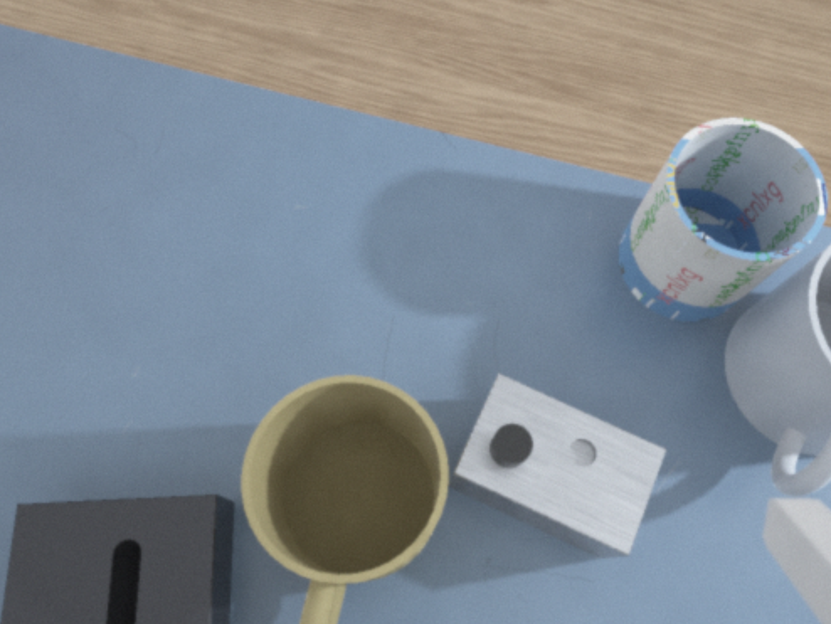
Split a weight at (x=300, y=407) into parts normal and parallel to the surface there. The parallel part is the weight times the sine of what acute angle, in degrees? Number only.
90
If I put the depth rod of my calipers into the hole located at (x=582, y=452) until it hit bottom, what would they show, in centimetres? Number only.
0.5
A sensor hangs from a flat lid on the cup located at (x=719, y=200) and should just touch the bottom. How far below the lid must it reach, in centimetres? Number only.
7.6
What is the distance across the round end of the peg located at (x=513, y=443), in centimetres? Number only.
1.7
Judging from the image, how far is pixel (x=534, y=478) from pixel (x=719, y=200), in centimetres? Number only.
19.3
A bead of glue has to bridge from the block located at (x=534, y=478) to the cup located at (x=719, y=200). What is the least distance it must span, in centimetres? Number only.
8.2
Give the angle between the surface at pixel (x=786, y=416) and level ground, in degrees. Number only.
90
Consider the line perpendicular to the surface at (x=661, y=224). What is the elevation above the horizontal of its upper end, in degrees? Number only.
0
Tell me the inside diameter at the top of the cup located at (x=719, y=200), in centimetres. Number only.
6.6
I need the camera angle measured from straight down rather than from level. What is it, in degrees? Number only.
21
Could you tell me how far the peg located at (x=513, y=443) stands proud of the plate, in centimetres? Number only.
1.3
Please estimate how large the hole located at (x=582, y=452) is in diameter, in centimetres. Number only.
1.2
